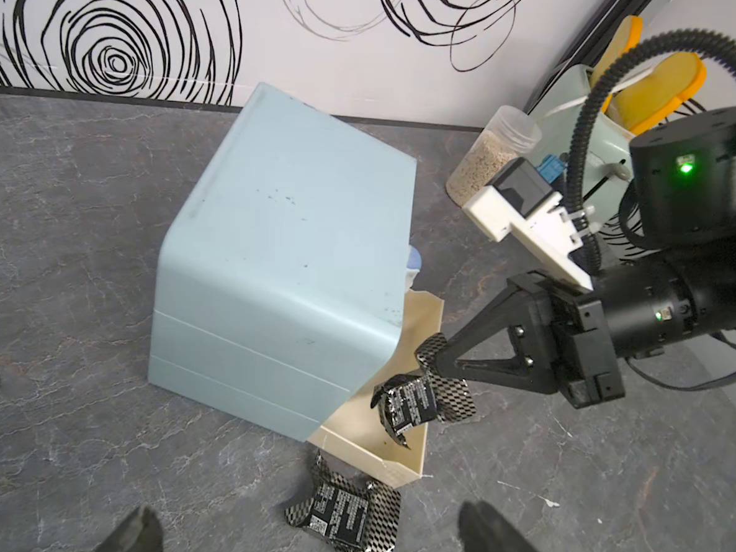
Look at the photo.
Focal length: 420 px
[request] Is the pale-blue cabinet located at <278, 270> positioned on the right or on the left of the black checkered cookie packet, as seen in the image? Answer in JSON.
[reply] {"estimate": "left"}
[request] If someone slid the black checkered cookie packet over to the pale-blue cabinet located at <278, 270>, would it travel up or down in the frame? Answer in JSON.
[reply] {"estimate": "up"}
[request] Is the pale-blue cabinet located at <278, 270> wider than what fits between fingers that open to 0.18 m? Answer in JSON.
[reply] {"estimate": false}
